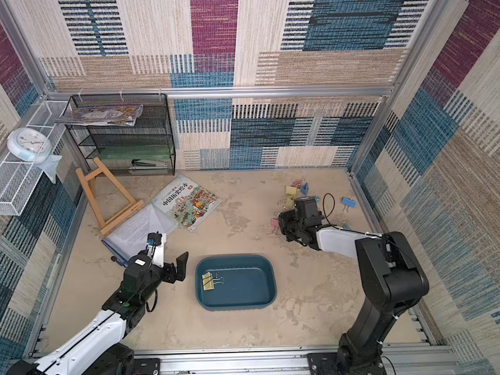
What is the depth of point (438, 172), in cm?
80.1
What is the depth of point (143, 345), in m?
0.802
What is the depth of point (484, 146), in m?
0.668
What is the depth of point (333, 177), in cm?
122.0
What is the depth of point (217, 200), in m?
1.117
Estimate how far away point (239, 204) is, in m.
1.113
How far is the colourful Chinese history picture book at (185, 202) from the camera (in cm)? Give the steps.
Endpoints: (169, 218), (201, 186)
Actual span ≈ 19.2 cm
Apparent span = sqrt((201 - 169)^2 + (218 - 186)^2) = 45 px
Focal length ≈ 280 px
Distance from the camera = focal length * actual span / apparent span = 280 * 19.2 / 45 = 119.5 cm
